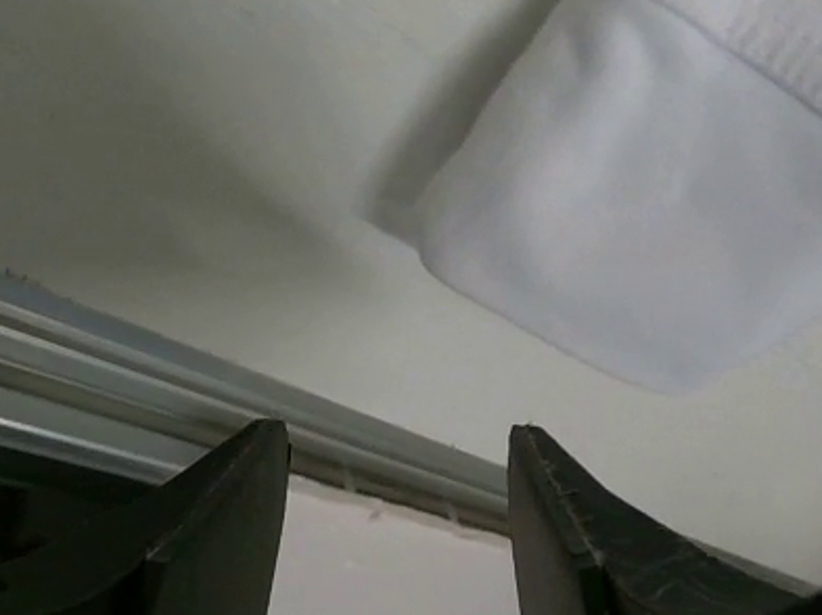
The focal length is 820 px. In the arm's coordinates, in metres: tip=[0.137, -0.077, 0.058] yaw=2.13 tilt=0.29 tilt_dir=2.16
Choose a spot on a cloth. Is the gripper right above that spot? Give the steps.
Cloth: pixel (818, 67)
Going straight down, the gripper lands at: (333, 249)
Error right in the image ≈ 0.080 m
Error up in the image ≈ 0.050 m
Image right, in the arm's axes = (cos(yaw), sin(yaw)) = (cos(2.13), sin(2.13)) = (-0.531, 0.848)
Image up, in the arm's axes = (-sin(yaw), cos(yaw)) = (-0.848, -0.531)
Move = error right × image right + error up × image up = 0.080 × (-0.531, 0.848) + 0.050 × (-0.848, -0.531) = (-0.085, 0.041) m
Target = tip + move = (0.137, -0.077) + (-0.085, 0.041) = (0.052, -0.036) m
Length of the move = √((-0.085)² + 0.041²) = 0.094 m
Lined up (within 0.02 m)? 0.094 ≥ 0.02, so no
